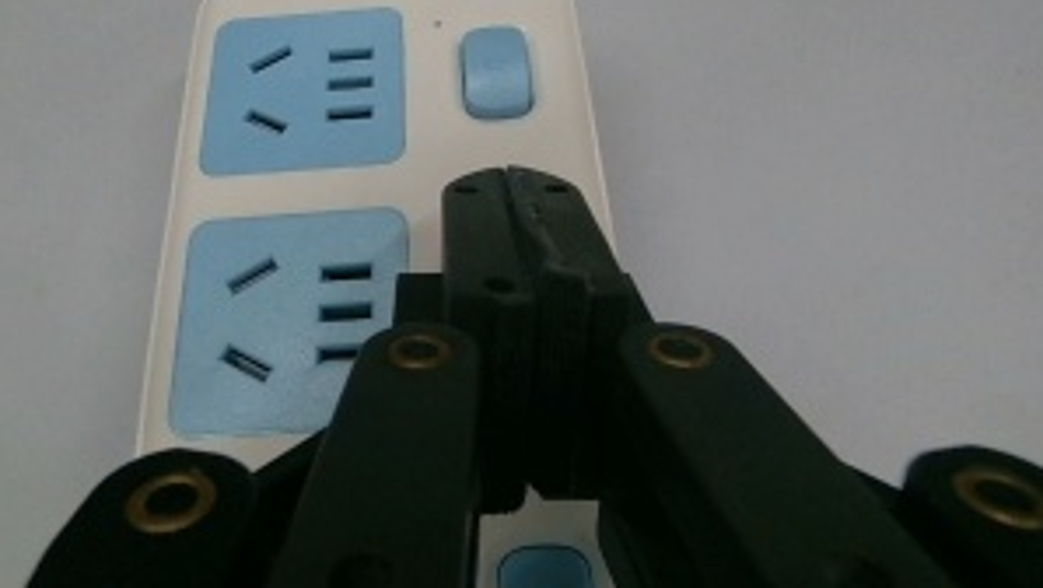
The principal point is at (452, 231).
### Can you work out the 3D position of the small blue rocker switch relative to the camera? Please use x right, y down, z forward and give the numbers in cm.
(0.7, -2.7, 12.9)

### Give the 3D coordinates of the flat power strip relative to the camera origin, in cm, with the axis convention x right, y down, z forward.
(-1.2, -1.1, 12.3)

